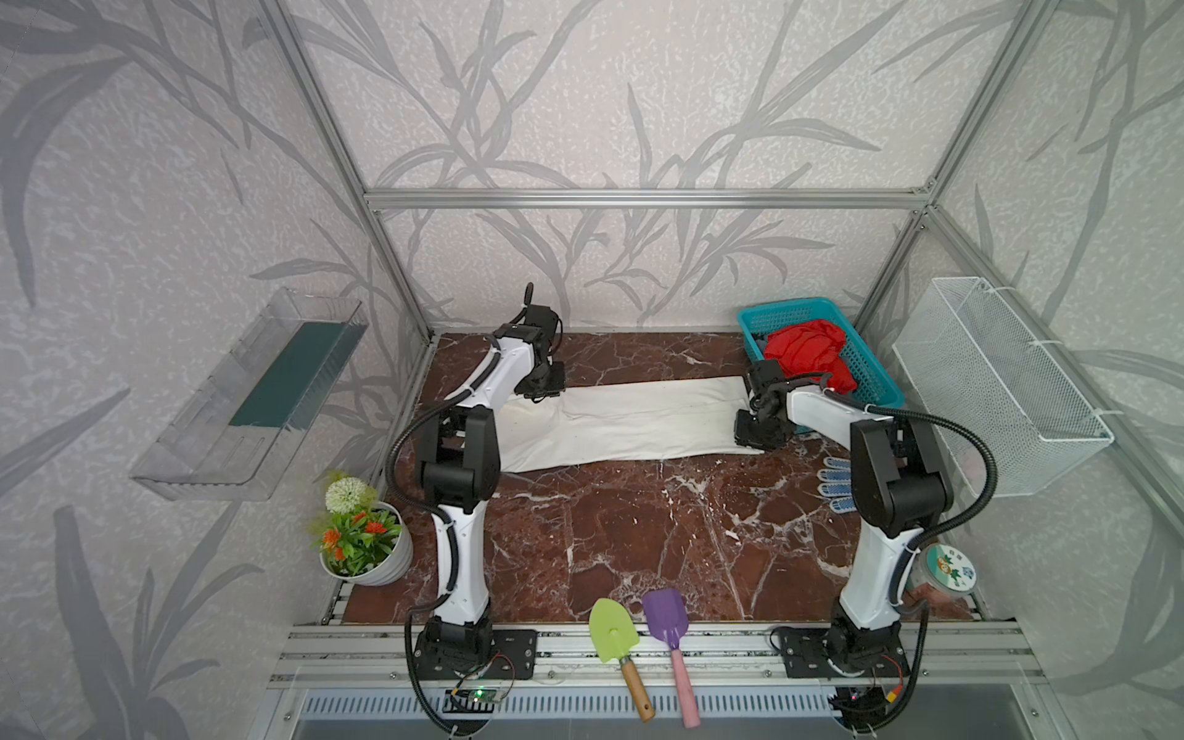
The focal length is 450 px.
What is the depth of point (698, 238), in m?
1.080
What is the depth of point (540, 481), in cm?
96.1
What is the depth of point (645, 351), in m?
1.200
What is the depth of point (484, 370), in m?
0.649
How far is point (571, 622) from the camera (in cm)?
79.0
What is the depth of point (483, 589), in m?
0.668
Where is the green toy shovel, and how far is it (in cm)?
(613, 633), 75.9 cm
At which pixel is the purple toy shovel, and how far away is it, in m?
(667, 613), 0.783 m
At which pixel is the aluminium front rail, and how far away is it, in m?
(313, 655), 0.765 m
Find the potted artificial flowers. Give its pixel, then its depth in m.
(360, 539), 0.715 m
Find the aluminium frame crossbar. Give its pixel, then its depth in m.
(375, 200), 0.958 m
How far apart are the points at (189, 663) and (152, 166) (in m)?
0.637
